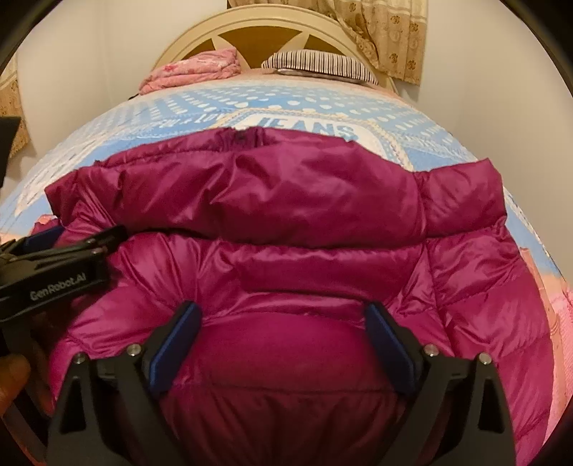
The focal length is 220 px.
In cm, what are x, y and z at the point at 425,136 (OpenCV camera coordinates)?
(34.6, -25.2, 38.7)

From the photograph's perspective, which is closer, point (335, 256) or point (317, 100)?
point (335, 256)

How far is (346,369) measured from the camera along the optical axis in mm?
76

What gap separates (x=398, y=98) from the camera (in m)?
0.824

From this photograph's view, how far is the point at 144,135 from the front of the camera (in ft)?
1.055

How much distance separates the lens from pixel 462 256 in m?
0.101

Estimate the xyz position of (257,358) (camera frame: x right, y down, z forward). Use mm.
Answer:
(-9, 48, 81)

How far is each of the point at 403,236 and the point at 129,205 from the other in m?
0.173

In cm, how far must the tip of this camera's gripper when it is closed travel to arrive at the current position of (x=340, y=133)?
28.7

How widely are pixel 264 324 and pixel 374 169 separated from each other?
99mm

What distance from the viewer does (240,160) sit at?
0.113 m

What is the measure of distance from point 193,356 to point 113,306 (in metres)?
0.054

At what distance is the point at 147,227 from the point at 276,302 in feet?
0.317

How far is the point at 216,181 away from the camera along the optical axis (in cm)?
11.2

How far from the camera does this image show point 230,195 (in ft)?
0.358

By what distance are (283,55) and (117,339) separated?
4.412ft

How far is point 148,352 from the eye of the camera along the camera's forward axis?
62 millimetres

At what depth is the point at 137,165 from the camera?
123 millimetres

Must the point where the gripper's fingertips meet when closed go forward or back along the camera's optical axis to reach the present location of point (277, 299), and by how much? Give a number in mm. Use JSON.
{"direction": "back", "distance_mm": 23}

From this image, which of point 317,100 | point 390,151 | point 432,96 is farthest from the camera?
point 432,96

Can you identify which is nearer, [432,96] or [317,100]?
[317,100]

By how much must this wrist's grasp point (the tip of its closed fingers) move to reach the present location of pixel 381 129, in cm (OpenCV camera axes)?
(20.3, -26.3, 23.2)

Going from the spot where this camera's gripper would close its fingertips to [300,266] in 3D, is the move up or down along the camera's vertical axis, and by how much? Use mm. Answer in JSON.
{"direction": "up", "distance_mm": 25}

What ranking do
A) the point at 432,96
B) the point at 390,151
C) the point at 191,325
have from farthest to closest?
the point at 432,96 → the point at 390,151 → the point at 191,325

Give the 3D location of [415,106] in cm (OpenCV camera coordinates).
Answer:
(104.5, -104.7, 119.4)

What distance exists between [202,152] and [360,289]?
122mm
